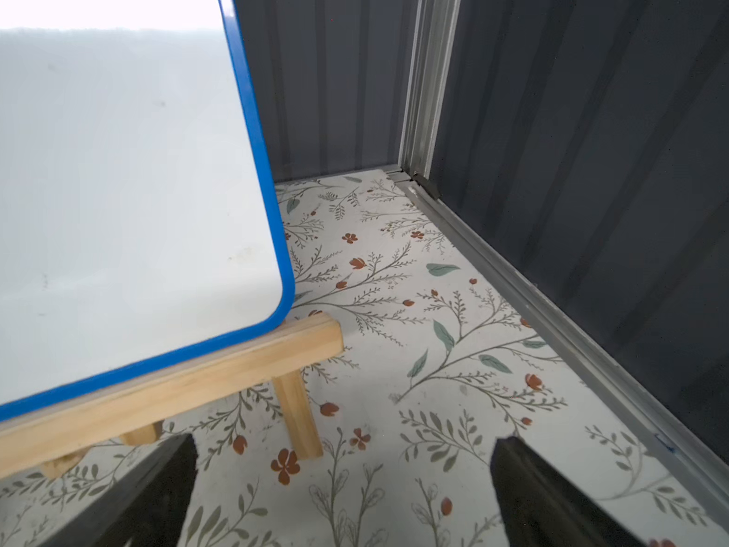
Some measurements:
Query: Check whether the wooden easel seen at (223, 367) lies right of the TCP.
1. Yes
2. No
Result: 2.
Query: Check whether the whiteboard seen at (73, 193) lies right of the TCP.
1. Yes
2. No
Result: 2.
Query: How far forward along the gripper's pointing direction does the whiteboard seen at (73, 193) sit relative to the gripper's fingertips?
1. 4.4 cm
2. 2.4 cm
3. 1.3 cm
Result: 1.
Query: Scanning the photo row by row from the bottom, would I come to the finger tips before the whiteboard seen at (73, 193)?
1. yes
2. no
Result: 1.
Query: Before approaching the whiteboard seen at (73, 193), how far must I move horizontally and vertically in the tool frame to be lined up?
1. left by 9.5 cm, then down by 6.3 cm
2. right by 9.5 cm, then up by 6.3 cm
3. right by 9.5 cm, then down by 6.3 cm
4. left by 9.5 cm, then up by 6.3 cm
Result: 4.
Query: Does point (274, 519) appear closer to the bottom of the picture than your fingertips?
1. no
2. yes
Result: 2.
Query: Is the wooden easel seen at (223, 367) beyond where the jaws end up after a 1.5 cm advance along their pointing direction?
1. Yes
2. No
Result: 1.
